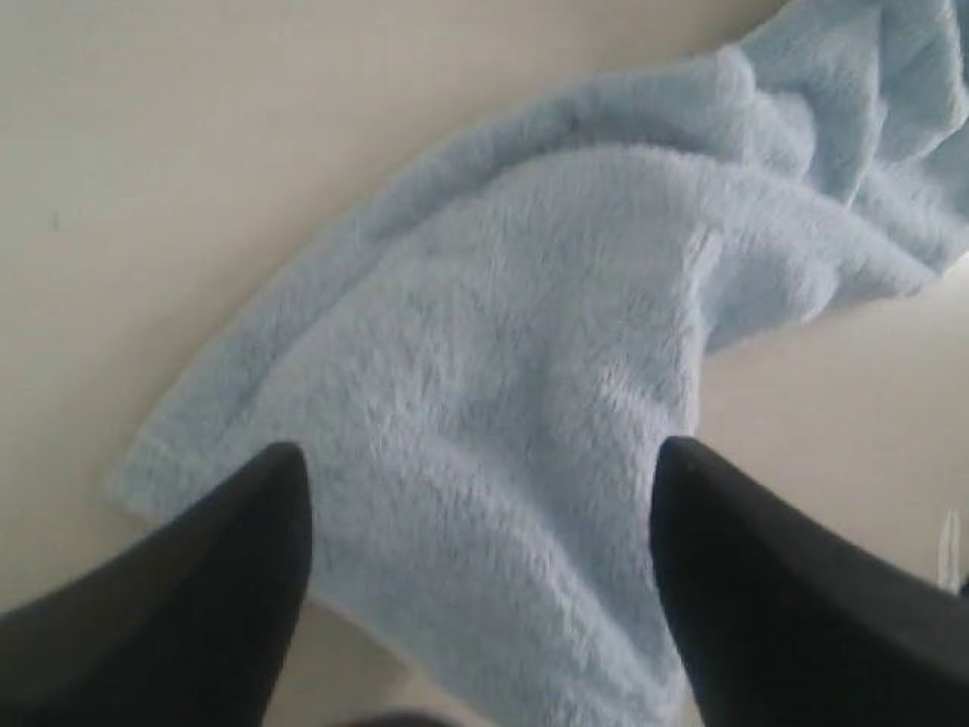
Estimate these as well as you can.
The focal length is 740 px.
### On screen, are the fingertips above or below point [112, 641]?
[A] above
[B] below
A

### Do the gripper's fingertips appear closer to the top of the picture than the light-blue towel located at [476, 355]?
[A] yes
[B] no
B

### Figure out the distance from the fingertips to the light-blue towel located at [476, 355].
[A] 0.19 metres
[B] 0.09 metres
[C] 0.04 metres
B

